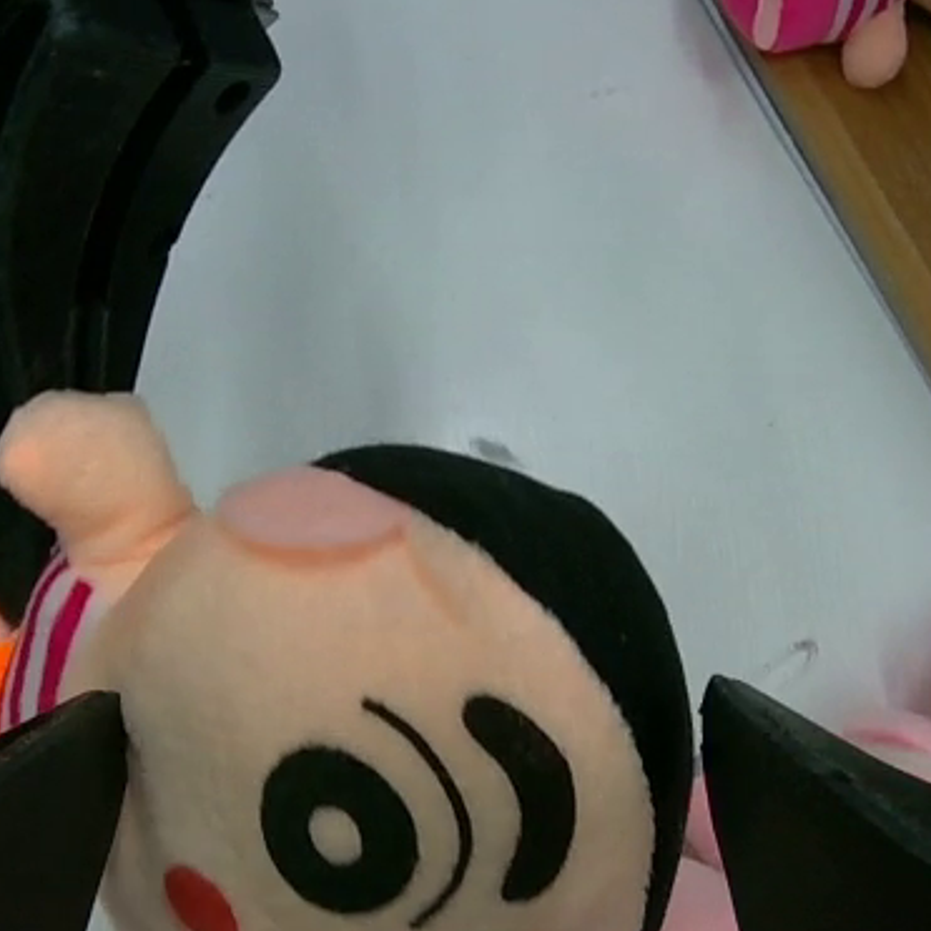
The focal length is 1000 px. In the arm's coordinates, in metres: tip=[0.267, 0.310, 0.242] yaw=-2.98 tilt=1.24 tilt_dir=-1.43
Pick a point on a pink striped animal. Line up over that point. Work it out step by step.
Pink striped animal: at (784, 8)
Spot straight below the gripper: (411, 708)
Error right in the picture ~ 0.158 m
Error up in the picture ~ 0.336 m
Picture right, in the arm's axes = (cos(yaw), sin(yaw)) = (cos(-2.98), sin(-2.98)) = (-0.987, -0.161)
Picture up, in the arm's axes = (-sin(yaw), cos(yaw)) = (0.161, -0.987)
Move = error right * picture right + error up * picture up = 0.158 * (-0.987, -0.161) + 0.336 * (0.161, -0.987) = (-0.102, -0.357) m
Target = tip + move = (0.267, 0.310) + (-0.102, -0.357) = (0.165, -0.047) m
Length of the move = sqrt((-0.102)**2 + (-0.357)**2) = 0.371 m
Lined up already (within 0.02 m)? 0.371 >= 0.02, so no
